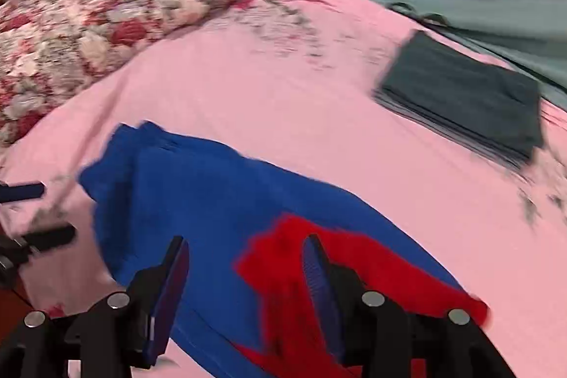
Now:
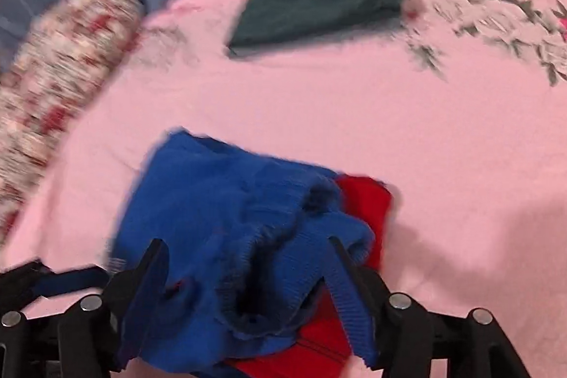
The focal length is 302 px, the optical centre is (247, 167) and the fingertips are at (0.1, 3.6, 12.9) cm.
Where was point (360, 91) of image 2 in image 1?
[482, 211]
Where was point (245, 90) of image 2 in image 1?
[385, 143]
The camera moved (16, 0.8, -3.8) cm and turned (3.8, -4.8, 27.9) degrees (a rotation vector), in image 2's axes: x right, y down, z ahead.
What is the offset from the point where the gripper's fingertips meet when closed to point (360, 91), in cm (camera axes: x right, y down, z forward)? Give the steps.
Same point in image 1: (482, 211)
Lens distortion: too large to triangulate
Depth by eye ≈ 26.1 cm
Right of the camera ≈ 10.6 cm
Down from the camera ≈ -7.1 cm
From the fingertips = (right, down, depth) − fingertips = (10.6, -7.1, 26.1) − (0.1, 3.6, 12.9) = (10.5, -10.7, 13.2) cm
Between the fingers? no
